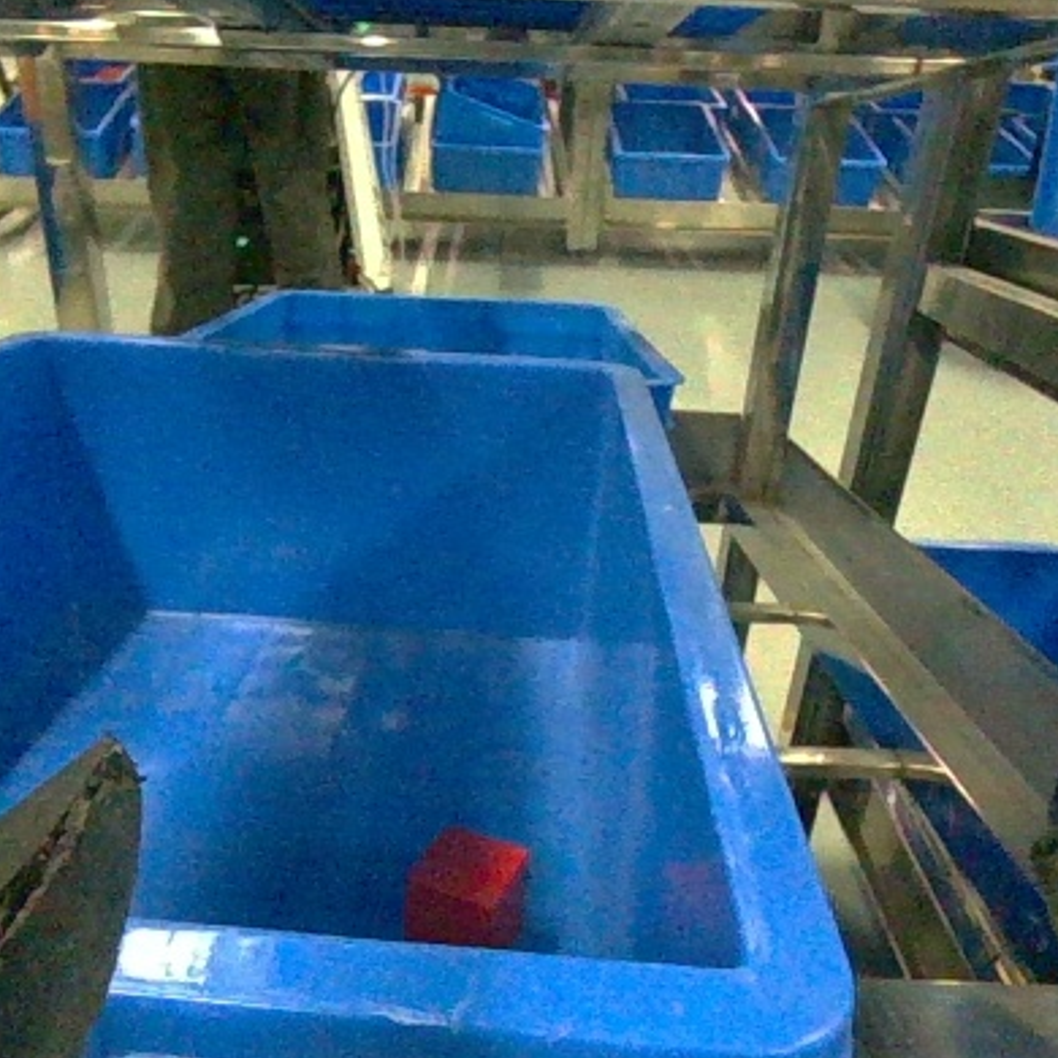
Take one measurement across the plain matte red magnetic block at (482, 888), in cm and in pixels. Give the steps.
Actual size ~ 4.1 cm
Endpoints: (410, 882), (523, 892)
Size in pixels = sqrt((523 - 410)**2 + (892 - 882)**2) = 113 px
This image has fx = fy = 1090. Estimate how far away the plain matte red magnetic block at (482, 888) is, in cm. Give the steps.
Distance from the camera = focal length * actual size / size in pixels = 1090 * 4.1 / 113 = 39.5 cm
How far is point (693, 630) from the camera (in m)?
0.286
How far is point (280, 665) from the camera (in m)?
0.602
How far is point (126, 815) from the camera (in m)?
0.099
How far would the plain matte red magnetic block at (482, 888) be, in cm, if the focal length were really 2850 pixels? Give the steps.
Distance from the camera = focal length * actual size / size in pixels = 2850 * 4.1 / 113 = 103.4 cm
